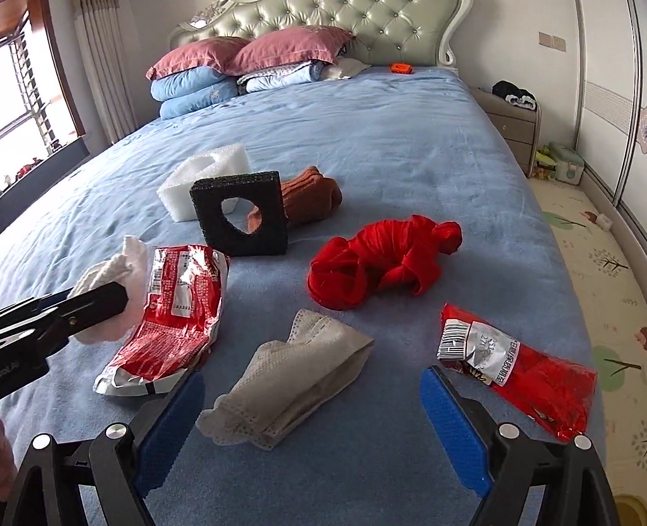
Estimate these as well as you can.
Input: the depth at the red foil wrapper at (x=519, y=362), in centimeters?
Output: roughly 11.1 cm
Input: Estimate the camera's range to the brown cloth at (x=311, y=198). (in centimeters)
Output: roughly 23.8 cm
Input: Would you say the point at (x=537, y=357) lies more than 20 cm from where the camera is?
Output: nope
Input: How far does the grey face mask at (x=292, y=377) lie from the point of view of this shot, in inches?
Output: roughly 4.7 in
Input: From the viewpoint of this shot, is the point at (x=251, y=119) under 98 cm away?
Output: yep
